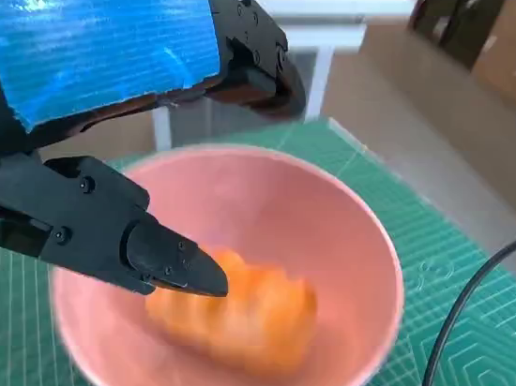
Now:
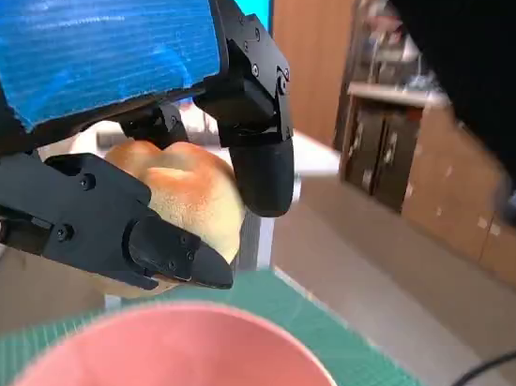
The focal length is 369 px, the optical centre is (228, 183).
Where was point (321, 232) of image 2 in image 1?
[376, 89]
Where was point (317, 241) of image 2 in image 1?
[371, 97]
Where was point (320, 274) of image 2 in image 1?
[369, 132]
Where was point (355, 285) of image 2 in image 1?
[405, 144]
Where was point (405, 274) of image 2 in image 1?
[462, 136]
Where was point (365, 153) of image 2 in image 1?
out of view
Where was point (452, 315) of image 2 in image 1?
[504, 179]
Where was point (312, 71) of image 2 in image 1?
out of view
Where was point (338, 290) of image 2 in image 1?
[386, 149]
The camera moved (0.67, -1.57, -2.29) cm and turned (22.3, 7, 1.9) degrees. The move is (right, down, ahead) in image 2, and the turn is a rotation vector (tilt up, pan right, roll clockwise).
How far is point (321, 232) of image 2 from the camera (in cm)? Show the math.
Same point in image 1: (376, 89)
Lens distortion: small
Corrected for the turn = (376, 89) rotated by (-22.3, -7, -1.9) degrees = (322, 232)
Shift in x = 322 - 321 = 1 px, too small to triangulate
Depth ≈ 226.9 cm
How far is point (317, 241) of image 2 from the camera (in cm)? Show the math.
Same point in image 1: (371, 97)
Lens distortion: small
Corrected for the turn = (371, 97) rotated by (-22.3, -7, -1.9) degrees = (319, 240)
Shift in x = 319 - 317 = 2 px, too small to triangulate
Depth ≈ 215.0 cm
